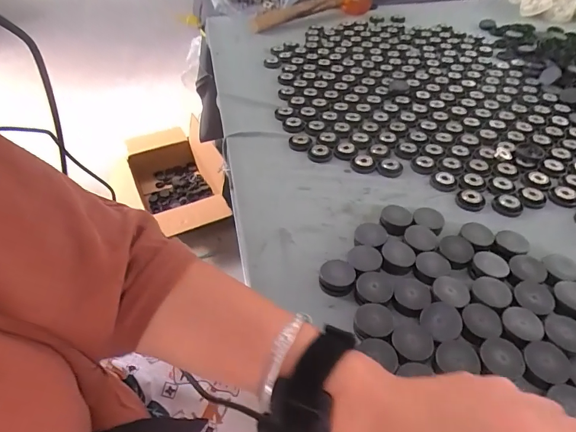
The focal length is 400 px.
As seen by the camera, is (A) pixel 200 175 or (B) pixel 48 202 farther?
(A) pixel 200 175

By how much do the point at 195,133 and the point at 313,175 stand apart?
109.8 centimetres

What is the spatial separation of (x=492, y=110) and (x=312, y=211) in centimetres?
36.3

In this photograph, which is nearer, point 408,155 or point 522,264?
point 522,264

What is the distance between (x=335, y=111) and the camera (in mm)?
607

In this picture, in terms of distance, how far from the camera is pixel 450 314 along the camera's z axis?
0.338m

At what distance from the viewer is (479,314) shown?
1.127ft

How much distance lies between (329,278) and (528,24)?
0.875 m

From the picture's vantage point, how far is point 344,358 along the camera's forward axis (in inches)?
9.01

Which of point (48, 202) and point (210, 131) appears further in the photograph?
point (210, 131)

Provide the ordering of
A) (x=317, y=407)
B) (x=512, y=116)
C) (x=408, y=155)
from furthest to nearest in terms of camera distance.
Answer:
(x=512, y=116)
(x=408, y=155)
(x=317, y=407)

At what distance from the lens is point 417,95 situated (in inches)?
25.52

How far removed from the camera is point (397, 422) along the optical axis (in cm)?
19.8

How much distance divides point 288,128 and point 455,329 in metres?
0.360

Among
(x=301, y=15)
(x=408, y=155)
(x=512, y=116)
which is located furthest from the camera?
(x=301, y=15)

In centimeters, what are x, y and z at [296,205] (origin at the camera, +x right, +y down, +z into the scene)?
(1.0, -1.2, 46.9)

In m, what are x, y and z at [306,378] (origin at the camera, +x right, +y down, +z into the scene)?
(0.010, 0.091, 0.221)

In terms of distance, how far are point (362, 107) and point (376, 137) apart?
8.3 cm

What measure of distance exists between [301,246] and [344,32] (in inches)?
24.02

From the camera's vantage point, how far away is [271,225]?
44.0 centimetres

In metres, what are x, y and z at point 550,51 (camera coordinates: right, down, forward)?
(0.489, -0.305, 0.737)

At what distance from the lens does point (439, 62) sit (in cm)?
74.9

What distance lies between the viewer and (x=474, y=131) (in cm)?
57.2
